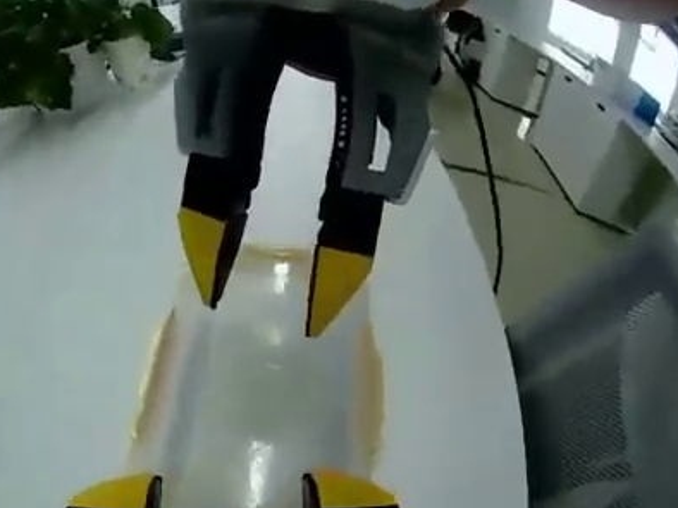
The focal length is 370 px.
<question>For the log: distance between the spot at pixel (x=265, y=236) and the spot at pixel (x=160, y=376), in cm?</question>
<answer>Close to 15.4 cm.</answer>
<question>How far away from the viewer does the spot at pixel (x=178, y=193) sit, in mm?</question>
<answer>Depth: 348 mm.</answer>
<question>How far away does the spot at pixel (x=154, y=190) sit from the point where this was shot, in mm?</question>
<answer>I'd estimate 348 mm.</answer>
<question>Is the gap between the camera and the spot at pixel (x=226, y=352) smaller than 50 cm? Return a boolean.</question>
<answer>True</answer>
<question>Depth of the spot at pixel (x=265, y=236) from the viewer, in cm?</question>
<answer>It's roughly 32.1 cm from the lens.</answer>
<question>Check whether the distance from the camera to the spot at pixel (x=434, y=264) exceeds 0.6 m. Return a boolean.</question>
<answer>False</answer>
